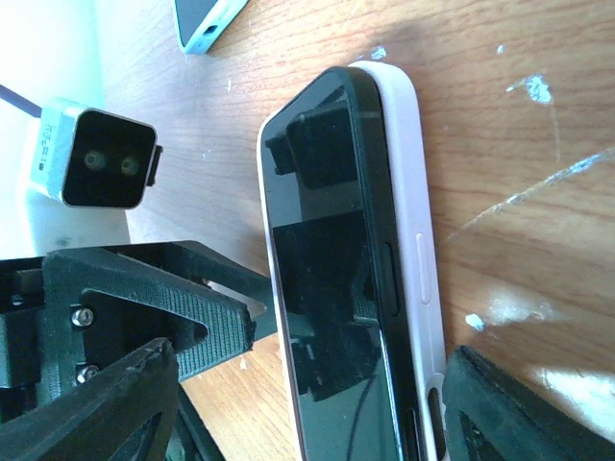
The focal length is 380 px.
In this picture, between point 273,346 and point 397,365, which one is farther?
point 273,346

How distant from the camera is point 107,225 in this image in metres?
0.187

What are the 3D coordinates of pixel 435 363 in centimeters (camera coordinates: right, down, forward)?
(3.1, 3.3, 9.1)

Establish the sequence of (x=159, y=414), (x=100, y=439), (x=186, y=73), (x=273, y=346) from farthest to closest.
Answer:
1. (x=186, y=73)
2. (x=273, y=346)
3. (x=159, y=414)
4. (x=100, y=439)

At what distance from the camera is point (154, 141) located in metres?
0.183

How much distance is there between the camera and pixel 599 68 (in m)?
0.068

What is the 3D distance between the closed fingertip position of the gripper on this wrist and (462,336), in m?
0.040

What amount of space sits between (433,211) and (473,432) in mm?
53

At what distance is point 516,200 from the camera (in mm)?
83

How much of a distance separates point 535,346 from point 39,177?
18.3cm

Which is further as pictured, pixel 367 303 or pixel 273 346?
pixel 273 346

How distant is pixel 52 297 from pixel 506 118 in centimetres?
15.2

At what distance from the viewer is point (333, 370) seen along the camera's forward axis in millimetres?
111

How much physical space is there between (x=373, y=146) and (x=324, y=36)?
0.062 metres

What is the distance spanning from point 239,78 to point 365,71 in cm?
10.6

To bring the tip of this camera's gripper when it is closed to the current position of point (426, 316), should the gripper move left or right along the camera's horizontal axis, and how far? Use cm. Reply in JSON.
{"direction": "right", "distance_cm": 2.7}

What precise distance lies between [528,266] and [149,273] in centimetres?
11.8

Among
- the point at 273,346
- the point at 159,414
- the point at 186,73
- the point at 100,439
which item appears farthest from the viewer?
the point at 186,73

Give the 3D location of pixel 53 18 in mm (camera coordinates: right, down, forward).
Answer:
(-351, -290, 514)

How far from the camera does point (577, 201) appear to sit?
73 millimetres

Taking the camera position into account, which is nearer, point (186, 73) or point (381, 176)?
point (381, 176)

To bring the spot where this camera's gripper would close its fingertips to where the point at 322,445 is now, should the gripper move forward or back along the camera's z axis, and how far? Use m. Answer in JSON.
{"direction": "forward", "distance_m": 0.030}

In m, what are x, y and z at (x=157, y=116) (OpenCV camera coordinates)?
(-0.122, -0.091, 0.303)

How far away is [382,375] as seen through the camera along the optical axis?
9.1 cm

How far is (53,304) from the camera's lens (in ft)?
0.434

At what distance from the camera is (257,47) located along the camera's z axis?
0.540 feet

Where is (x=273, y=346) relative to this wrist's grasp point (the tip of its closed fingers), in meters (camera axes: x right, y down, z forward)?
(-0.018, 0.026, 0.092)
